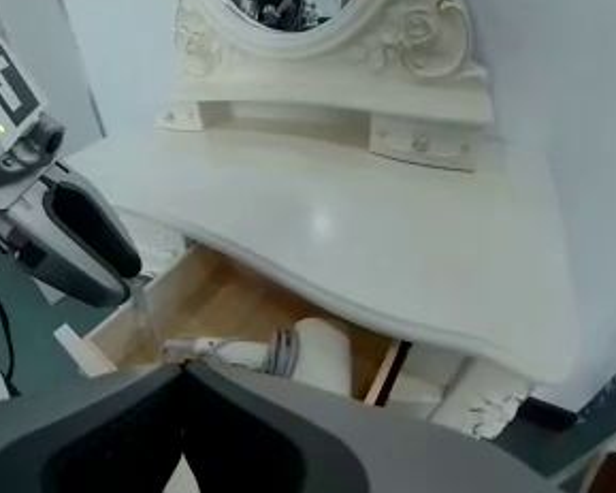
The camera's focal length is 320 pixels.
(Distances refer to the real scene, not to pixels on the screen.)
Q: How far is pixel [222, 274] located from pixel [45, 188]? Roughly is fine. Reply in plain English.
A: Roughly 39cm in a straight line.
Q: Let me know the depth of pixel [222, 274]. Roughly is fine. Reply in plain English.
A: It's about 54cm away.
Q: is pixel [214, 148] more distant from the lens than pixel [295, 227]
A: yep
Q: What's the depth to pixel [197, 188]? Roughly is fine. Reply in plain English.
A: It's about 52cm away.
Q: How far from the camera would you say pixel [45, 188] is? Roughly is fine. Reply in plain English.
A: I'd estimate 16cm.
